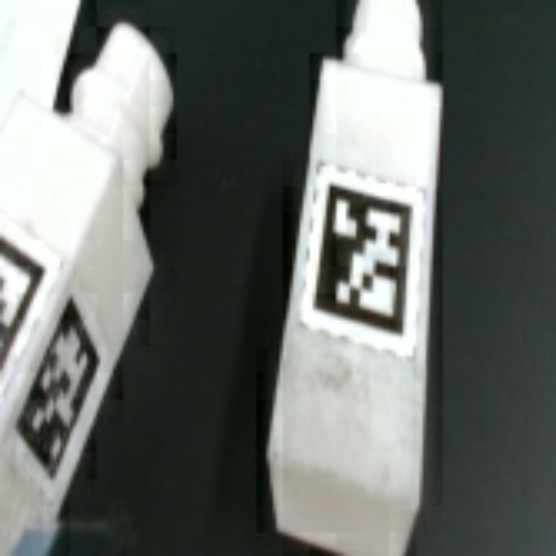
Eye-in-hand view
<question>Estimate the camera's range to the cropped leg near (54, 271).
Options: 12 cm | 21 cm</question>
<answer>12 cm</answer>
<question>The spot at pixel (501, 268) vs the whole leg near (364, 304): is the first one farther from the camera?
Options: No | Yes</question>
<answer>Yes</answer>
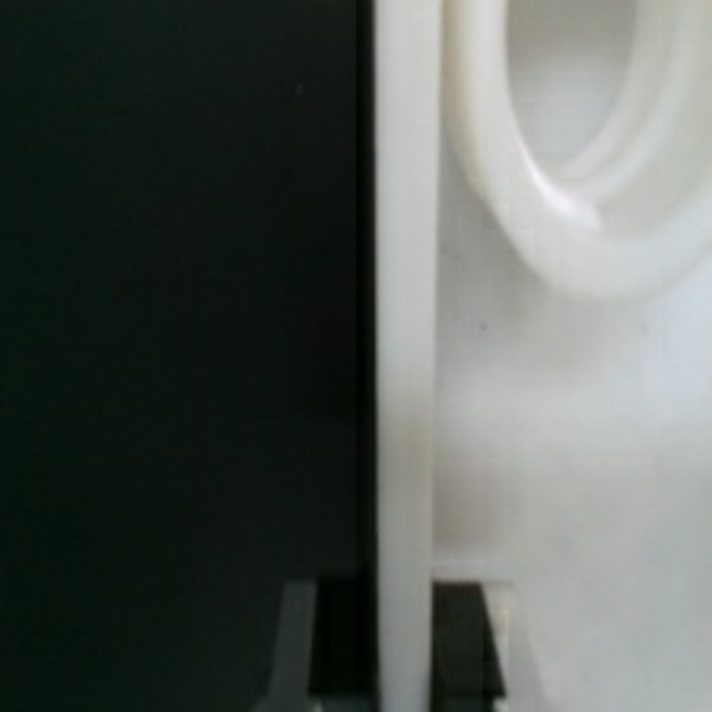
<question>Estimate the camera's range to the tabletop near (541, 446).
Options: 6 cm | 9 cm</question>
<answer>9 cm</answer>
